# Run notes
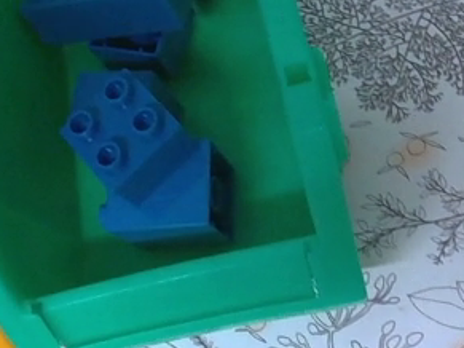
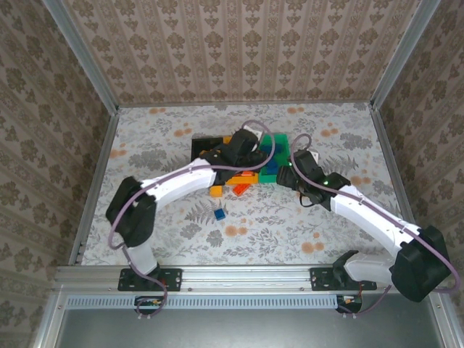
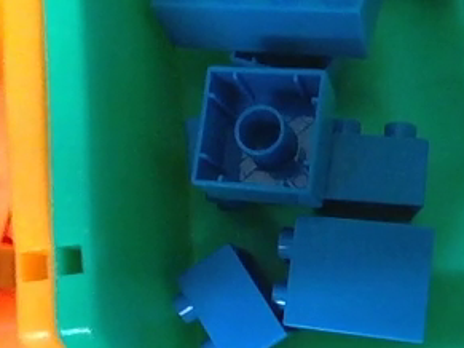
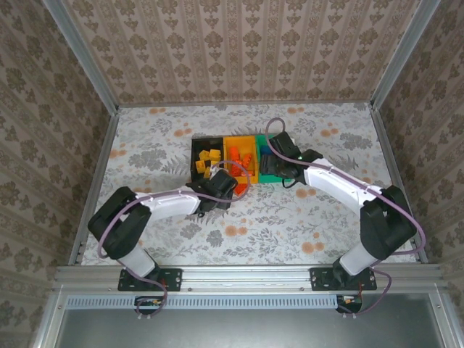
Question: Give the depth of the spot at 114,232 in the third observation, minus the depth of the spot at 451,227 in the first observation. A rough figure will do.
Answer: -7 centimeters

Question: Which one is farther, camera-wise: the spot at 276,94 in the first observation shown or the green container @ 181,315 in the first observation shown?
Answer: The spot at 276,94 in the first observation shown

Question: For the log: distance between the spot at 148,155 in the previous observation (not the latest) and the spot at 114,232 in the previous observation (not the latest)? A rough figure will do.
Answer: 4 centimeters

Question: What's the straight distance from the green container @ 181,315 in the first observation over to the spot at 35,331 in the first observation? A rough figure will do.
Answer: 5 centimeters

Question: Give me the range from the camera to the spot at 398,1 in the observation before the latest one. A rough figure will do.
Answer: 21 centimeters

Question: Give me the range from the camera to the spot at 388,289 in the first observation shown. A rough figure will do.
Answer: 22 centimeters

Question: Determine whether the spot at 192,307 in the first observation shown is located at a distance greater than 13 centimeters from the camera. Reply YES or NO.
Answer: YES

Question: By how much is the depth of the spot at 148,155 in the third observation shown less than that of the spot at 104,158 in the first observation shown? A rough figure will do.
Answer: 3 centimeters

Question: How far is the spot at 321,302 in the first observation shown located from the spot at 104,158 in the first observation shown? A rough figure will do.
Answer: 8 centimeters

